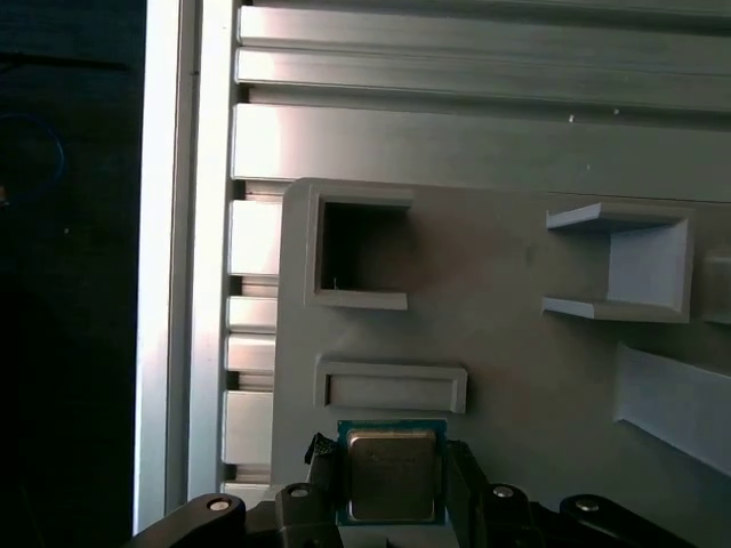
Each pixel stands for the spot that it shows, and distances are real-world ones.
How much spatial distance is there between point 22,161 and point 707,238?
4.138 feet

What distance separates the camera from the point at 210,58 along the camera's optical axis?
0.606 feet

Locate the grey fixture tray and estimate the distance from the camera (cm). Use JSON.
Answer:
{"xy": [514, 378], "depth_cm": 18.6}

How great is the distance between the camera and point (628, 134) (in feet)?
0.623

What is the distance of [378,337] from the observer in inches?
7.19

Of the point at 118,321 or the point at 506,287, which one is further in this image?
the point at 118,321

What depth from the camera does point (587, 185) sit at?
0.190 metres

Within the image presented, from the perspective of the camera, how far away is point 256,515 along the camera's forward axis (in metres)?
0.107

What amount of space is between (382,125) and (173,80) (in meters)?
0.088

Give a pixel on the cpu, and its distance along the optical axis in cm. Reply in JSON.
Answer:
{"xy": [391, 473], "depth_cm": 14.4}

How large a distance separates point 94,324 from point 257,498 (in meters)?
1.011

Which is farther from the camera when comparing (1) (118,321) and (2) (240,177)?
(1) (118,321)

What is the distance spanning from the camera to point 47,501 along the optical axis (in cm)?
103.6

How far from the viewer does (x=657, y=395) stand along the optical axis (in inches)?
6.53

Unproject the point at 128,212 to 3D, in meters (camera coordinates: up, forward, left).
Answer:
(0.152, 1.020, 0.540)

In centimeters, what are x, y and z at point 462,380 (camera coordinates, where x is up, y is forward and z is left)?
(-3.9, 17.4, -3.7)

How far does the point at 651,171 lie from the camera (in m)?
0.190

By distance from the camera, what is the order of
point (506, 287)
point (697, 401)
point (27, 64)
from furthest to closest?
point (27, 64) > point (506, 287) > point (697, 401)

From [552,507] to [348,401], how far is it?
9.9cm
